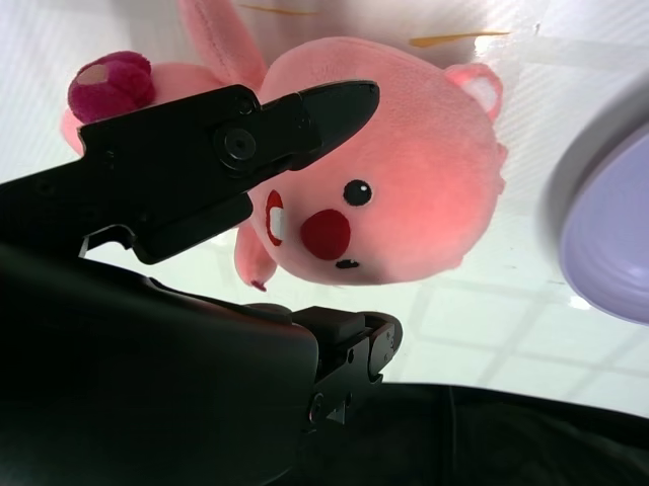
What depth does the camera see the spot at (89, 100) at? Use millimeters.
156 mm
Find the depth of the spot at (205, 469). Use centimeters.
7 cm
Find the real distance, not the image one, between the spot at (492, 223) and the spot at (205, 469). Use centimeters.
26 cm
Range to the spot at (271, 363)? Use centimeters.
8 cm
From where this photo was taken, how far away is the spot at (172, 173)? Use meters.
0.07 m
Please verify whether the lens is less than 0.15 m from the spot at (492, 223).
no
